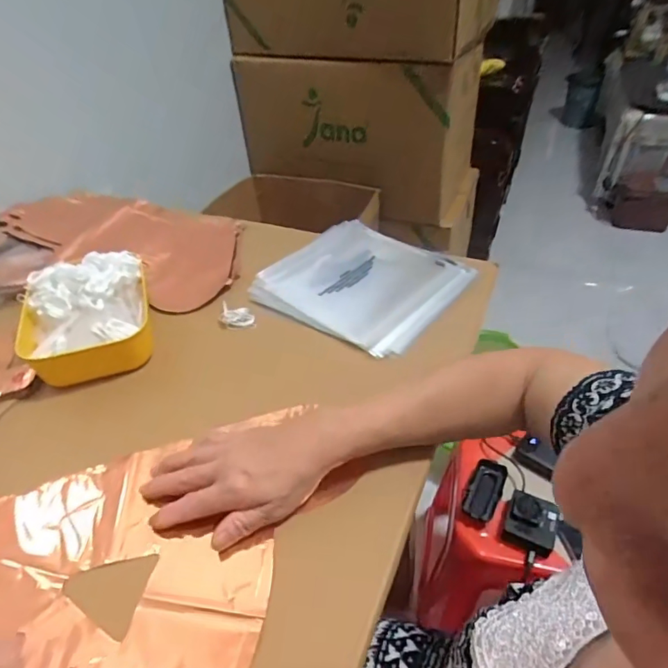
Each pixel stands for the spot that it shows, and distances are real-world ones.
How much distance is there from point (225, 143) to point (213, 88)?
0.168 m

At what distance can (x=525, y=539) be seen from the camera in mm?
706

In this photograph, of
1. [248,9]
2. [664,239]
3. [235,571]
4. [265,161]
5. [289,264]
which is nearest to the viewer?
[235,571]

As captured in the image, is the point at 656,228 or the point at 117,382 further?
the point at 656,228

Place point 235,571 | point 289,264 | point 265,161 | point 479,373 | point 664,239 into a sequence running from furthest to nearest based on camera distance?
point 664,239 → point 265,161 → point 289,264 → point 479,373 → point 235,571

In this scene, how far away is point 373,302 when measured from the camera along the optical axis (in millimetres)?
615

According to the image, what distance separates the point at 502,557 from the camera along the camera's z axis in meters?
0.717

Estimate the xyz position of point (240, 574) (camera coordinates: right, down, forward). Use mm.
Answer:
(-75, 193, 379)

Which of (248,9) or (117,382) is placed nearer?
(117,382)

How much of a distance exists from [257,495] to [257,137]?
1.294m

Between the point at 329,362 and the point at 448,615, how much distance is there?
2.019 ft

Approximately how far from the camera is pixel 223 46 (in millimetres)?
1195

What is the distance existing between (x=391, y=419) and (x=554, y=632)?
194 millimetres

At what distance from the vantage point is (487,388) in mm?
423

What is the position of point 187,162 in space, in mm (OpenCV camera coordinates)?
(-488, -572, 1583)

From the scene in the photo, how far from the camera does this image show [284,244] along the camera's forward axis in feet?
2.574

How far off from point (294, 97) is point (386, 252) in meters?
0.977

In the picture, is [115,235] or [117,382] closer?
[117,382]

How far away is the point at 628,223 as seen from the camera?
2270 mm

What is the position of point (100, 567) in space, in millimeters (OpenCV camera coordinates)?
(-193, 193, 391)

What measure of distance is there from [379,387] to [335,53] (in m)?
1.160

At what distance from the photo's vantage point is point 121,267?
59.4 centimetres

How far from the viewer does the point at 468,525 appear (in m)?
0.746
